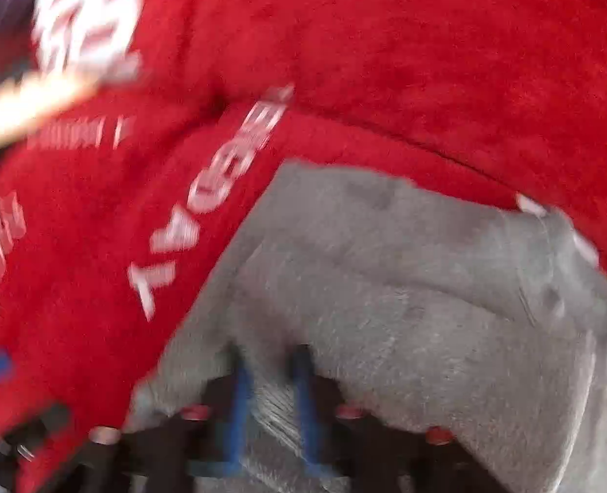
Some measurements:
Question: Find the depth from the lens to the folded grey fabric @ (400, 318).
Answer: 12.4cm

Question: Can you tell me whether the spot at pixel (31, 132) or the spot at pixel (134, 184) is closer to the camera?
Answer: The spot at pixel (134, 184)

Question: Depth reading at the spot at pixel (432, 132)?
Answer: 19.4cm

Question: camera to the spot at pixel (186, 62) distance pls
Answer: 25.7cm

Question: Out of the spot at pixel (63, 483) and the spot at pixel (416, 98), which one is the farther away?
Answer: The spot at pixel (416, 98)

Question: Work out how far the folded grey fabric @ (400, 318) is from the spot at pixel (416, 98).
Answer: 15.0cm

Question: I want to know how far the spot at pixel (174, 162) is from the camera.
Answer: 22.9cm

